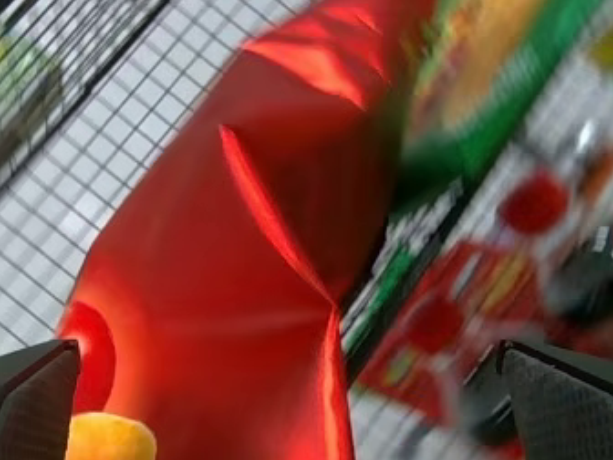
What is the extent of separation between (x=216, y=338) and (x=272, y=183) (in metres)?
0.03

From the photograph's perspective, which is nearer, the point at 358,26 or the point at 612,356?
the point at 358,26

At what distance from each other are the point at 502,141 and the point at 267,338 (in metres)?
0.09

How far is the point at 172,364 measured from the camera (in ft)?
0.40

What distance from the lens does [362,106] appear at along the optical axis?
0.14 metres

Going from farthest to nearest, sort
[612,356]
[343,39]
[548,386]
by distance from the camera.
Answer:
[612,356] → [343,39] → [548,386]

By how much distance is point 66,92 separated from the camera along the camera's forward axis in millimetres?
346

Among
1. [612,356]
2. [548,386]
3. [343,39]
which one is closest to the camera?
[548,386]

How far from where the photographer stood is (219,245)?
0.413 ft

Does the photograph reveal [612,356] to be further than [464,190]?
Yes

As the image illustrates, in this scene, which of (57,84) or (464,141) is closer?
(464,141)

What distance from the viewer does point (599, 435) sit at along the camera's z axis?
84 mm

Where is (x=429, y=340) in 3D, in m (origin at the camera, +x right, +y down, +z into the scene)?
(0.054, 0.050, 0.327)

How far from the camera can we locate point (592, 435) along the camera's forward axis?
8.5 cm

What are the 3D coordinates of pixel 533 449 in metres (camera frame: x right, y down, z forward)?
(0.032, 0.031, 0.103)

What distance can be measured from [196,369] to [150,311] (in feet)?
0.05

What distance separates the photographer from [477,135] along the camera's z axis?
0.18m

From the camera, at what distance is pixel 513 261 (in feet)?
1.09

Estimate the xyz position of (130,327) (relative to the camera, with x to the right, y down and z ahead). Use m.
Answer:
(-0.032, 0.018, 0.127)

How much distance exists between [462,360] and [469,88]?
0.16 metres

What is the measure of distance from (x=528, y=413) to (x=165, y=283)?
2.48 inches

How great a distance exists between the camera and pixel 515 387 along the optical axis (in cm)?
11.1

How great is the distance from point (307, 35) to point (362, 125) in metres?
0.02
